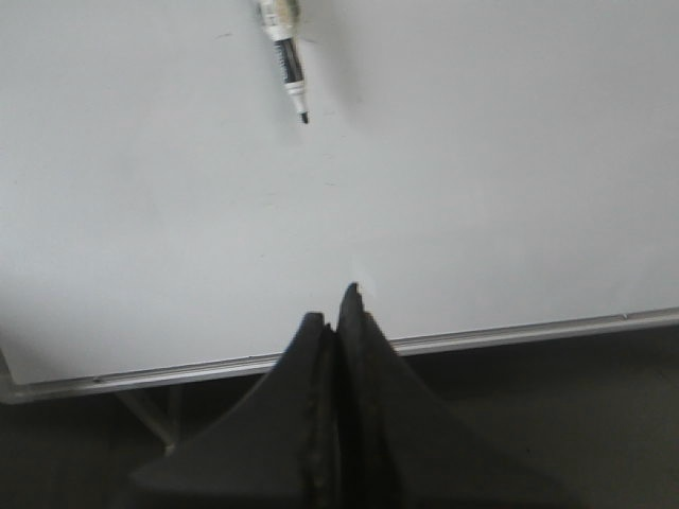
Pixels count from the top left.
Q: What depth does the camera see the spot at pixel column 581, row 183 at?
A: 43.2 centimetres.
Q: What depth does the camera see the spot at pixel column 221, row 56 at?
A: 37.5 centimetres.
Q: What depth does the camera see the spot at pixel column 330, row 316 at?
A: 46.2 centimetres.
Q: What depth does the camera see the spot at pixel column 487, row 204 at?
A: 43.3 centimetres.
Q: What depth does the camera see the spot at pixel column 221, row 293 at?
A: 44.5 centimetres.
Q: What depth does the camera see the spot at pixel column 387, row 270 at?
A: 44.9 centimetres.
Q: What's the depth to the spot at pixel column 215, row 319?
A: 45.4 centimetres.
